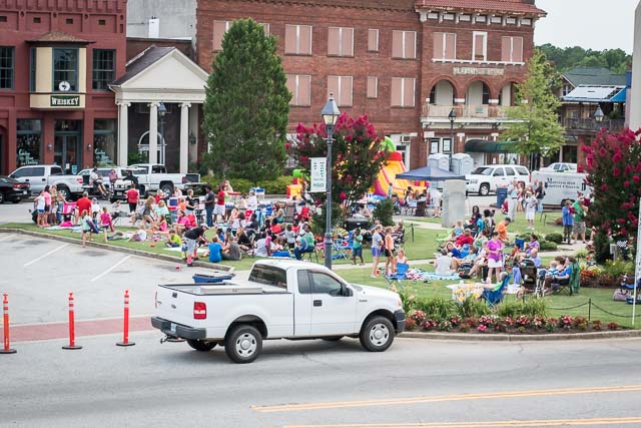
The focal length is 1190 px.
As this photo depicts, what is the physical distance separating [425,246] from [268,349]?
61.2 ft

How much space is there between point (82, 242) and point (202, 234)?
20.3 ft

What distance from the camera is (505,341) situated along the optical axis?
24.5 metres

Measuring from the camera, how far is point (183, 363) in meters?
20.9

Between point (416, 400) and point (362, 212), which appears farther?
point (362, 212)

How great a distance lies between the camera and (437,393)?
18703mm

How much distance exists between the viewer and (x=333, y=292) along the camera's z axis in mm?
22156

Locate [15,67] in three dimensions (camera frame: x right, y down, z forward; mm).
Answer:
(-15914, -7630, 61969)

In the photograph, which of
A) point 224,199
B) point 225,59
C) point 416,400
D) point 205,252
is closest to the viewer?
point 416,400

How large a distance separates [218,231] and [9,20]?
28.9m

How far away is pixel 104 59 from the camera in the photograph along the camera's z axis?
2574 inches

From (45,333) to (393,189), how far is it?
113 ft

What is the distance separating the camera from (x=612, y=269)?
107 feet

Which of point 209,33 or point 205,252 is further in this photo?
point 209,33

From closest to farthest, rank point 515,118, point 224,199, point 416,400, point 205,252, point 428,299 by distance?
1. point 416,400
2. point 428,299
3. point 205,252
4. point 224,199
5. point 515,118

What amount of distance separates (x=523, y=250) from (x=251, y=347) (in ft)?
54.5

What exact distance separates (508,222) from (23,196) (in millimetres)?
27701

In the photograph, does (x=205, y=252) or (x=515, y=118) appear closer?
(x=205, y=252)

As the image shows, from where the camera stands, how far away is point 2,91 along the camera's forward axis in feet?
202

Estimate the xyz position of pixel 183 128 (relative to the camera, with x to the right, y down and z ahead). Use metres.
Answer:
(-7.71, -4.80, 67.00)

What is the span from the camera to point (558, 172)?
54906mm

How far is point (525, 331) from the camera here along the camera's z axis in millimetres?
24969

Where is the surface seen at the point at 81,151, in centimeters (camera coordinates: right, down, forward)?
(-1314, -342, 6531)
